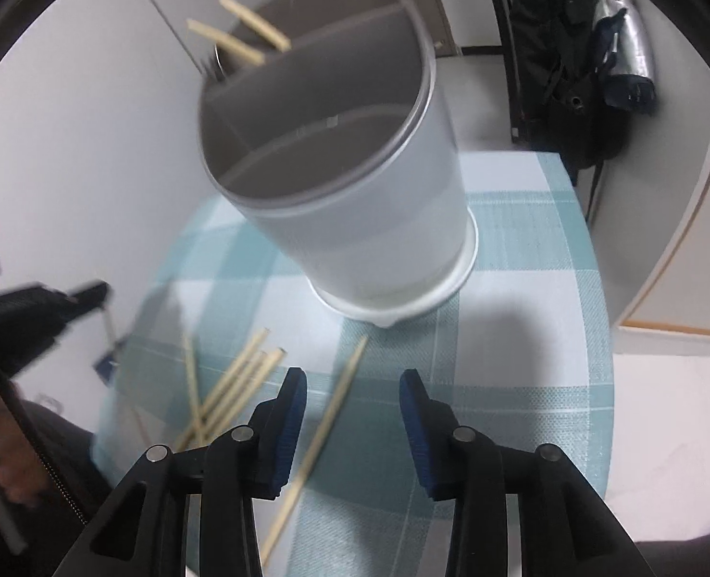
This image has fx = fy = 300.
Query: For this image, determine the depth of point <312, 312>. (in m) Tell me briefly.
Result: 0.195 meters from the camera.
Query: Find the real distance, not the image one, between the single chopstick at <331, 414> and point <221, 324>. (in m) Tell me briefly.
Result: Approximately 0.124 meters.
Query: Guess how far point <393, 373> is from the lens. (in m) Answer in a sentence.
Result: It's about 0.153 meters away.
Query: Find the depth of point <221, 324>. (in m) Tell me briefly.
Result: Looks like 0.221 meters.
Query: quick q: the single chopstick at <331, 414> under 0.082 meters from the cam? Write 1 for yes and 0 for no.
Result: 0
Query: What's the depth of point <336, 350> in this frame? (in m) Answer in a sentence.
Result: I'd estimate 0.173 meters.
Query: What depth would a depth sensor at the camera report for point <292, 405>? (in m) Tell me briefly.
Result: About 0.091 meters from the camera.
